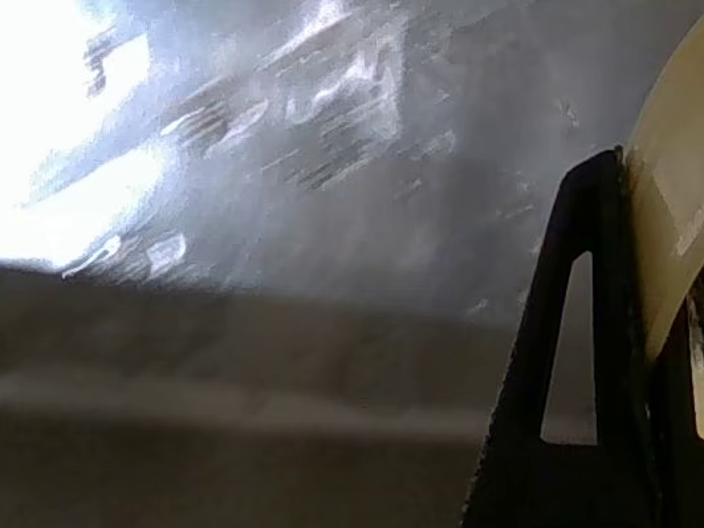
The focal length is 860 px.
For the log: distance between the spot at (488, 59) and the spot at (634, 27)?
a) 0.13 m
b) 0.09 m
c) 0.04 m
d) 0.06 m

d

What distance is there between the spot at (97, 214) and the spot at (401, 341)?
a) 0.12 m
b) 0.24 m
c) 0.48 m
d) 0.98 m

a

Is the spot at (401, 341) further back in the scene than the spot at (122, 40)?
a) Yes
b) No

a

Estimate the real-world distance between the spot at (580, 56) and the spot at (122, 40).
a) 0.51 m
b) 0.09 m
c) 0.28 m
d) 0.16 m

d

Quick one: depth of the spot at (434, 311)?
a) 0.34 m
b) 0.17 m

a

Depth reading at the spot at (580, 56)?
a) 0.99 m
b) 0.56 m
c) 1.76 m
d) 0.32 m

d

